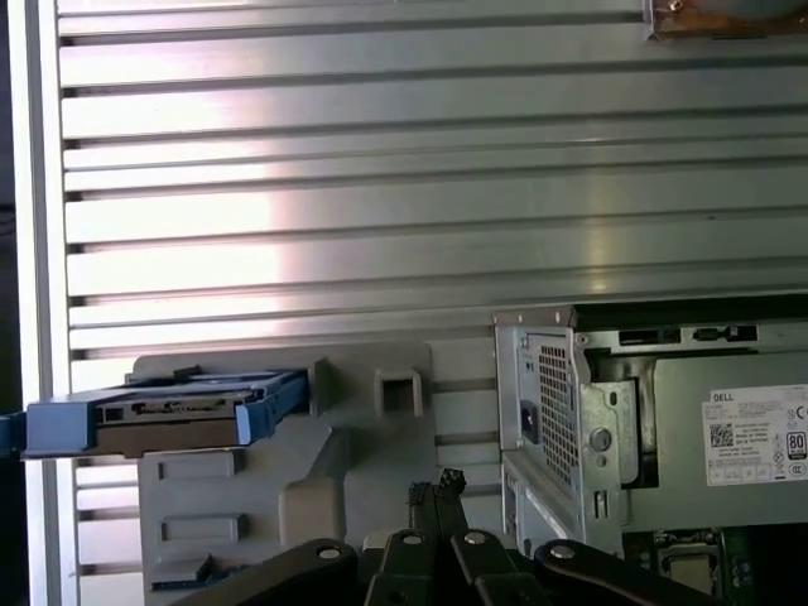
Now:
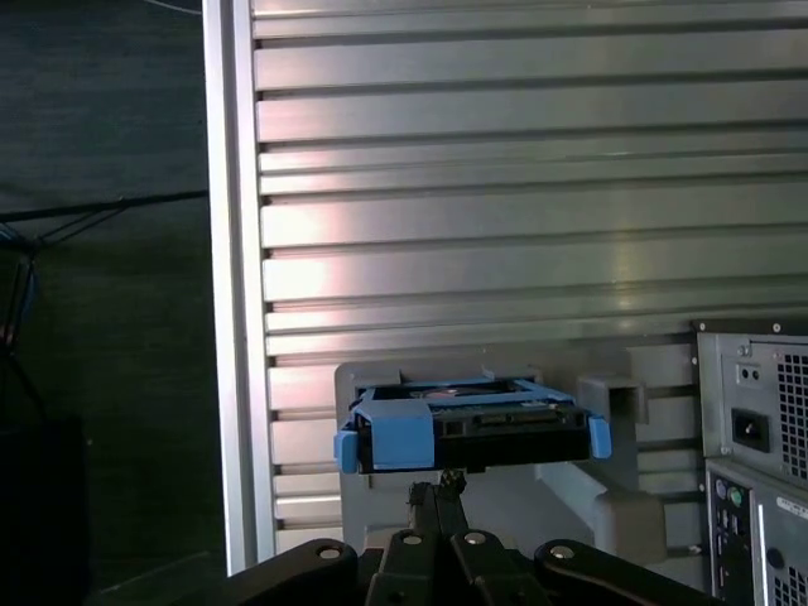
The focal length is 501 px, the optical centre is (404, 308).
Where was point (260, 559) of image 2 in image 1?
[62, 554]
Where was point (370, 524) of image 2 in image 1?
[167, 514]
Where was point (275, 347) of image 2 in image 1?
[79, 341]
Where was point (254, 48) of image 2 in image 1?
[59, 45]
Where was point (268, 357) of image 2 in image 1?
[72, 351]
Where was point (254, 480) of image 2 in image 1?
[56, 473]
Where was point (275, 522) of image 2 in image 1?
[78, 513]
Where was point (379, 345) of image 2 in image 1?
[180, 338]
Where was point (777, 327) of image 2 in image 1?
[521, 318]
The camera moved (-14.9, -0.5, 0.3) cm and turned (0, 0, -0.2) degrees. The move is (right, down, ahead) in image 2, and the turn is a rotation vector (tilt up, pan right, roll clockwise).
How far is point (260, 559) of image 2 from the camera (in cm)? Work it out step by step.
Same point in image 1: (62, 554)
Lens distortion: small
Corrected for the turn = (62, 554) rotated by (0, 0, 0.2) degrees = (61, 553)
Shift in x = 61 - 260 = -199 px
Pixels from centre = 61 - 404 = -343 px
Depth = (focal length * move right - pixels from centre * move ahead) / shift = (501 * (-14.9) - (-343) * 0.3) / (-199) = (-7464.9 - (-102.9)) / (-199) = -7362 / (-199) = 37.0 cm
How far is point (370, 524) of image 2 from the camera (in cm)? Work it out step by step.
Same point in image 1: (167, 514)
Lens distortion: small
Corrected for the turn = (167, 514) rotated by (0, 0, 0.2) degrees = (166, 513)
Shift in x = 166 - 370 = -204 px
Pixels from centre = 166 - 404 = -238 px
Depth = (focal length * move right - pixels from centre * move ahead) / shift = (501 * (-14.9) - (-238) * 0.3) / (-204) = (-7464.9 - (-71.4)) / (-204) = -7393.5 / (-204) = 36.2 cm
